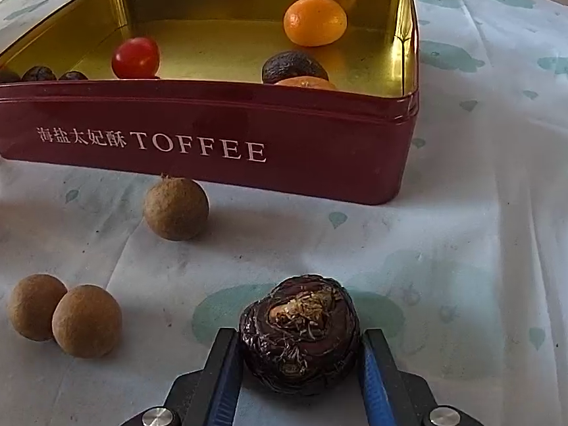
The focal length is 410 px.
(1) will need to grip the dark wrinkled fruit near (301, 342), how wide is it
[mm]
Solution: 34mm
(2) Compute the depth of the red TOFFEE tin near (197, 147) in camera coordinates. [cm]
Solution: 15.9cm
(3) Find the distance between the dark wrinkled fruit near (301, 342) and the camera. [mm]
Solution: 108mm
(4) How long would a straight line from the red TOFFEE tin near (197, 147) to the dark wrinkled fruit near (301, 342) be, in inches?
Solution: 3.7in
